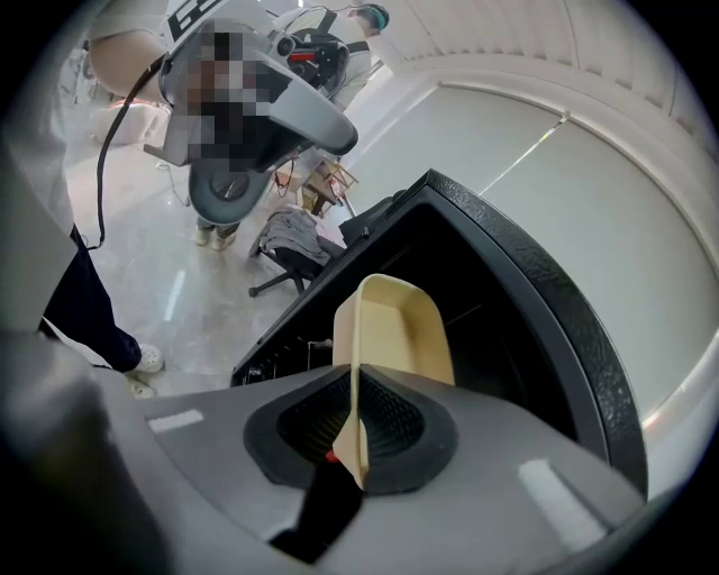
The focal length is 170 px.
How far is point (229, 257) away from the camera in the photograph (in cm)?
176.5

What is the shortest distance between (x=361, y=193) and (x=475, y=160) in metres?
2.702

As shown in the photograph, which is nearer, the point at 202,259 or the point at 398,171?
the point at 202,259

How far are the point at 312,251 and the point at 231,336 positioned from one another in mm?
1172

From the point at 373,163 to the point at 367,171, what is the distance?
0.844 ft

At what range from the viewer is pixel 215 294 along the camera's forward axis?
1.472 meters

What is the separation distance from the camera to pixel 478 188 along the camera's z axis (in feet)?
6.505

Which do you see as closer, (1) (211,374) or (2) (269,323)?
(1) (211,374)

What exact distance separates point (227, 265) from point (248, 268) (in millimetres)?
260

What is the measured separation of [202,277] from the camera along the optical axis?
1444 millimetres

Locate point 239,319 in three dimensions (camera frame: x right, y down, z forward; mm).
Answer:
(-1239, 352, 1547)

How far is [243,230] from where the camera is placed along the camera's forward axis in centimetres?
210.5

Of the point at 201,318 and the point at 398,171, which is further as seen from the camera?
the point at 398,171

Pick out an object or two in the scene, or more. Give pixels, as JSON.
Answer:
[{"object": "beige container", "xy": [393, 326]}]

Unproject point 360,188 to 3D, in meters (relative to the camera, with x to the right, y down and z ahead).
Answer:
(0.033, -2.563, 4.101)

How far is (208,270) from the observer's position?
4.987 ft

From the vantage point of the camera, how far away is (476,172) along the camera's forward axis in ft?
6.563

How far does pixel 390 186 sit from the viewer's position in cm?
330.9
